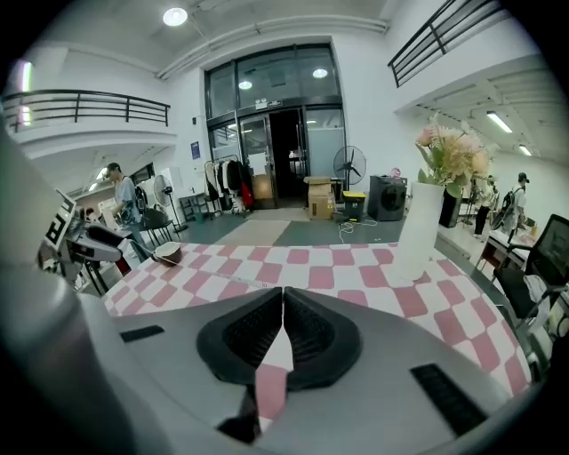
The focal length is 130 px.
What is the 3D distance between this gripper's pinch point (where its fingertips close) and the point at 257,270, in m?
0.293

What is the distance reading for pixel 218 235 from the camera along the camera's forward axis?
2452mm

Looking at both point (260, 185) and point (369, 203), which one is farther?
point (260, 185)

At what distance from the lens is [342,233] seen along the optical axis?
208.2 centimetres

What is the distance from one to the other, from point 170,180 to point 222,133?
2041 millimetres

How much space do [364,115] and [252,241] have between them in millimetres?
3481

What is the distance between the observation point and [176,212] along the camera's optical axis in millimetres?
3267

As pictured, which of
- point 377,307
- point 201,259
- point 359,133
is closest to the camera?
point 377,307

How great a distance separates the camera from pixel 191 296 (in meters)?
0.288

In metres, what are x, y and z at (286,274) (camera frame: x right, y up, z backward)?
(0.004, -0.138, -0.353)

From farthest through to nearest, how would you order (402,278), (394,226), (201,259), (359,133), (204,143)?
1. (204,143)
2. (359,133)
3. (394,226)
4. (201,259)
5. (402,278)

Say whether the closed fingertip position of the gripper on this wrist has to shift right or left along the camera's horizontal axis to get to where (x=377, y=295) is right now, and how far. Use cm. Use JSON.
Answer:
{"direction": "right", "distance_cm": 21.1}

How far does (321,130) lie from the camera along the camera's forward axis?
2.767m

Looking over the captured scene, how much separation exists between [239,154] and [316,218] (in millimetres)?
2533

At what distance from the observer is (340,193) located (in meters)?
3.455

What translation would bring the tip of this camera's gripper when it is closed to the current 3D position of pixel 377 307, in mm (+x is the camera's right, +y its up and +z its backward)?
(195, -119, -109)

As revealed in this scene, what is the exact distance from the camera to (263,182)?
340.8 cm

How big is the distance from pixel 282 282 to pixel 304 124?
11.275ft

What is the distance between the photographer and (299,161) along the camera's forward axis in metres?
3.191

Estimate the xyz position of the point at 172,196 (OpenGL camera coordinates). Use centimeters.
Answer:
(-319.8, 76.6, -315.3)

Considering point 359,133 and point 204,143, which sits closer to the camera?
point 359,133

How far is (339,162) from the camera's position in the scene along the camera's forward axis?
279.5 cm

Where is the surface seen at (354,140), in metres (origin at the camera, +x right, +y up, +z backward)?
(1.506, 1.805, -2.472)

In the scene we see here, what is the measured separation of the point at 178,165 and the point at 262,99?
3.008 metres

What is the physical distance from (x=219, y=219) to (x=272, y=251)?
3269mm

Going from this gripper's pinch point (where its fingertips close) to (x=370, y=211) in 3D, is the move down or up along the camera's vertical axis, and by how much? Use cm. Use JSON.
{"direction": "up", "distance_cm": 30.4}
